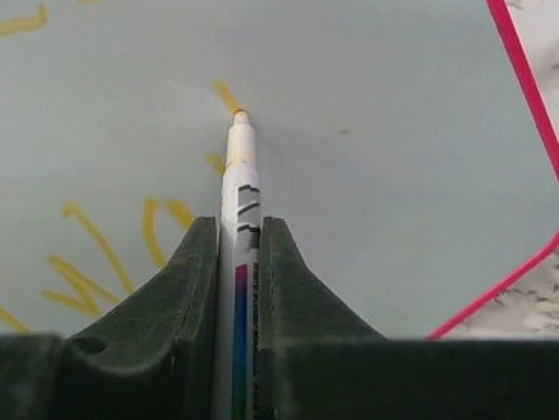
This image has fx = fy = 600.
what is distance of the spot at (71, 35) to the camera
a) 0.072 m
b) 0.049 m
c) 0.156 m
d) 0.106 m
c) 0.156 m
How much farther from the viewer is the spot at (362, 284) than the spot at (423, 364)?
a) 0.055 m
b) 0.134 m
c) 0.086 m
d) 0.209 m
d) 0.209 m
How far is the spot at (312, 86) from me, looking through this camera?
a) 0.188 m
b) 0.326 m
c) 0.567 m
a) 0.188 m
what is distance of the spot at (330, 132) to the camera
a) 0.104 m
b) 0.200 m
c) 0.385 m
b) 0.200 m
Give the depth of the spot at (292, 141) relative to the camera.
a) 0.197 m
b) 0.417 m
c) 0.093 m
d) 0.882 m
a) 0.197 m
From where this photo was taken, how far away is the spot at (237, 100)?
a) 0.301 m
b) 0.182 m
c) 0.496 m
b) 0.182 m
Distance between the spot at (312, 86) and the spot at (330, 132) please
0.019 m
